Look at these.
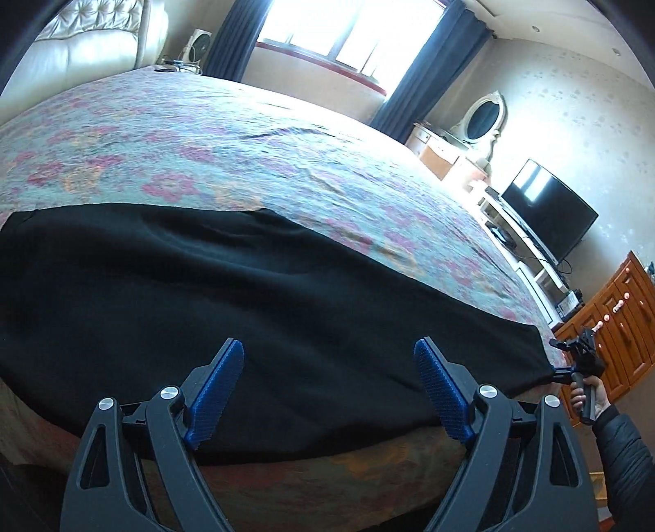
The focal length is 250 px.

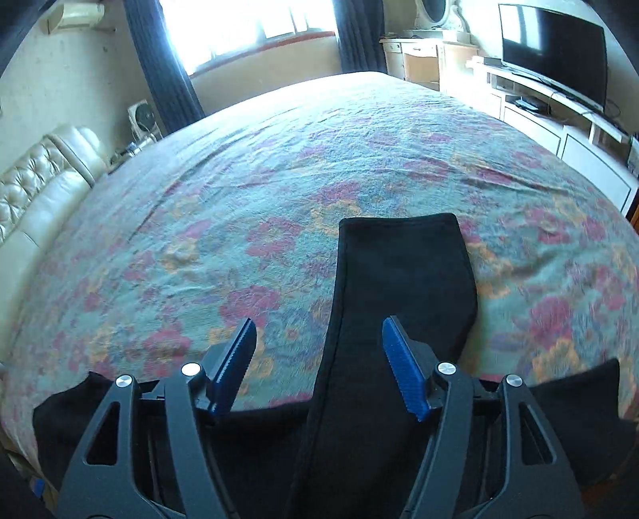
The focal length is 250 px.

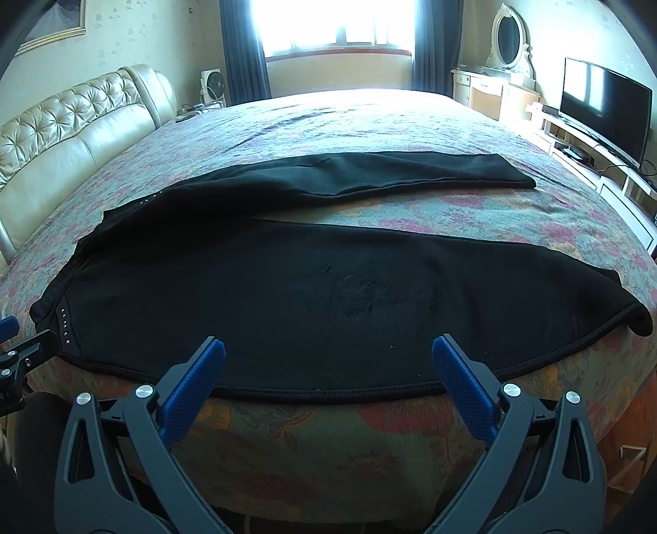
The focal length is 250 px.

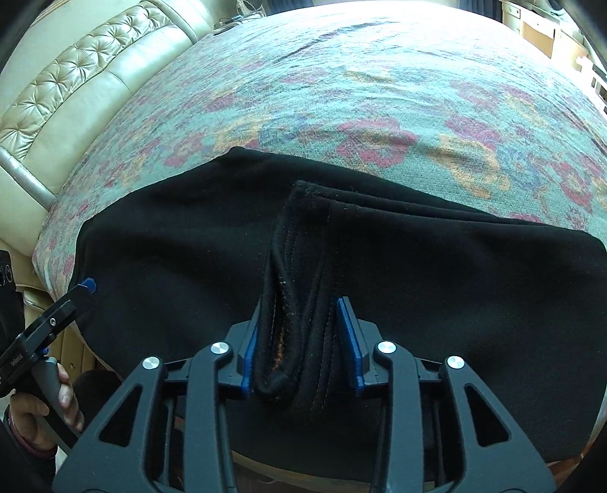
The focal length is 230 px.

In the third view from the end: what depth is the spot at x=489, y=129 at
Looks like 40.6 centimeters.
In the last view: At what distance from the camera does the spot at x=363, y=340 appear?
It's roughly 8.0 centimeters from the lens.
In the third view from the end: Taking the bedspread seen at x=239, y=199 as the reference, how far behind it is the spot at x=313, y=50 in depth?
I'd say 174.0 centimeters.
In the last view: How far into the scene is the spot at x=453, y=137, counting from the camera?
Maybe 18.1 centimeters.
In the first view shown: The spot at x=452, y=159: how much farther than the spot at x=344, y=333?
The gap is 189.0 centimeters.
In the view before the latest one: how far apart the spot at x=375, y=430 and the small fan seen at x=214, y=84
Close to 311.7 centimeters.
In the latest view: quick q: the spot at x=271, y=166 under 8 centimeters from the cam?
no
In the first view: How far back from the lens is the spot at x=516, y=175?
Estimated at 163.6 centimeters.
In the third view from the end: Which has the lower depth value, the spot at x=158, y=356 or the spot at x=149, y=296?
The closer one is the spot at x=158, y=356.
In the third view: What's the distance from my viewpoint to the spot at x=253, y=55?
The camera is 208.0 centimeters from the spot at x=253, y=55.
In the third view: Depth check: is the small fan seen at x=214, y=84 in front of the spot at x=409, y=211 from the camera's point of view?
no
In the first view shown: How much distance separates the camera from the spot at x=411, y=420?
About 19.0 centimeters.
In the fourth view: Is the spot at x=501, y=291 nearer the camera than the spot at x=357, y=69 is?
yes
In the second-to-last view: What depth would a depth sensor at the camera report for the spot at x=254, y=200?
30.3 centimeters from the camera.
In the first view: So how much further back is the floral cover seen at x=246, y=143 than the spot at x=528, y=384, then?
About 14.9 centimeters.
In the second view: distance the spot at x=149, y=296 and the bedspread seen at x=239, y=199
They're about 21.2 centimeters apart.
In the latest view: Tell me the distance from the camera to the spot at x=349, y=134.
Looks like 21.0 centimeters.
